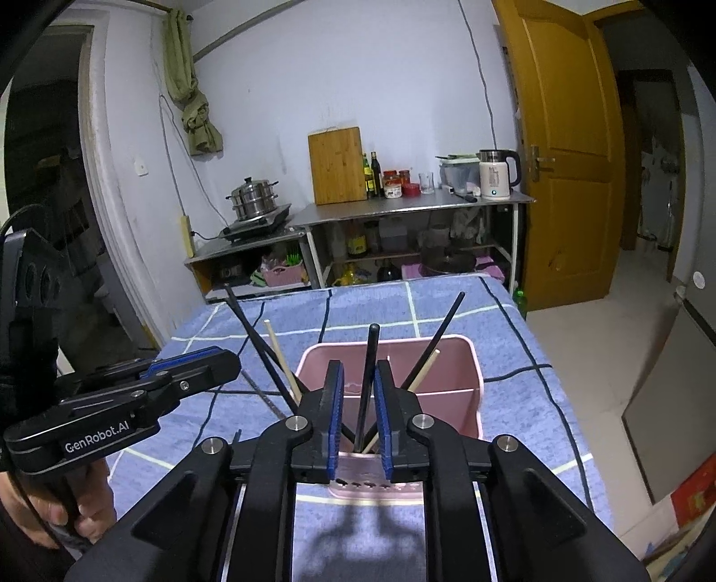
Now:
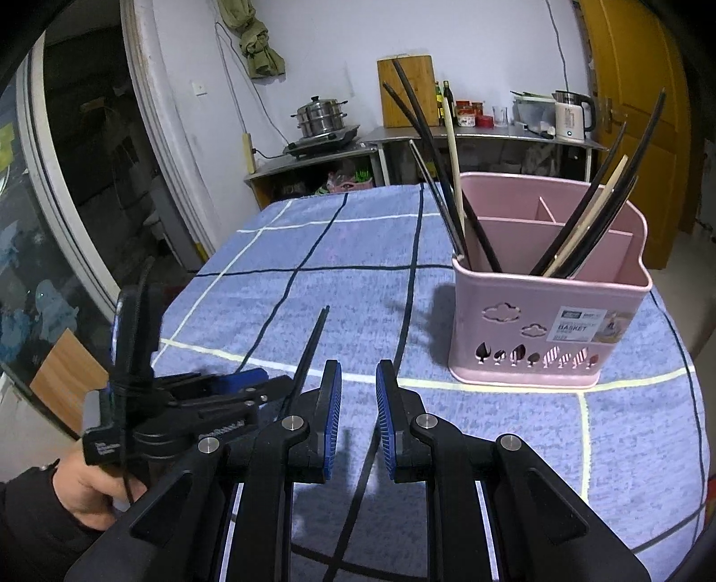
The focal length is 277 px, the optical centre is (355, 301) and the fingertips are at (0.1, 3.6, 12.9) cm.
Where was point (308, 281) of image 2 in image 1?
[225, 403]
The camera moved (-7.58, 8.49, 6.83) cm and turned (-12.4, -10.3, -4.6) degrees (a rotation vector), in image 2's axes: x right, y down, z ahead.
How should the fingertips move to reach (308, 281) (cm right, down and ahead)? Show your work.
Match in image 1: (225, 403)
Lens distortion: too large to triangulate
Depth ≈ 36.4 cm
Right of the camera ≈ -6.4 cm
Down from the camera ≈ -2.7 cm
From the fingertips = (right, down, depth) - fingertips = (-6.4, -2.7, 36.4) - (0.1, 3.6, 12.9) = (-6.5, -6.3, 23.5) cm
If I closed now, would that point be between the fingertips? no
